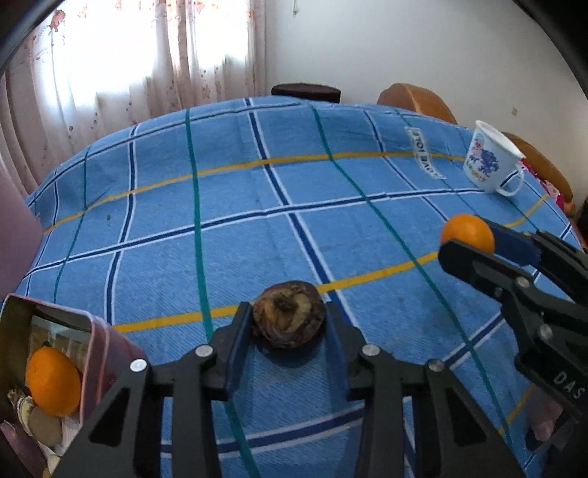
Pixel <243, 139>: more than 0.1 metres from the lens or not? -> yes
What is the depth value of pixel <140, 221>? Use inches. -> 7.1 inches
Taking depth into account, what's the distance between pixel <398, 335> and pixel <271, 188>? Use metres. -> 0.164 metres
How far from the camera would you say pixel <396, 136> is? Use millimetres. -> 258 millimetres
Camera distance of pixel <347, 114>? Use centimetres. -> 24.4 centimetres
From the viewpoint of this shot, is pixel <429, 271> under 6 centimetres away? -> no
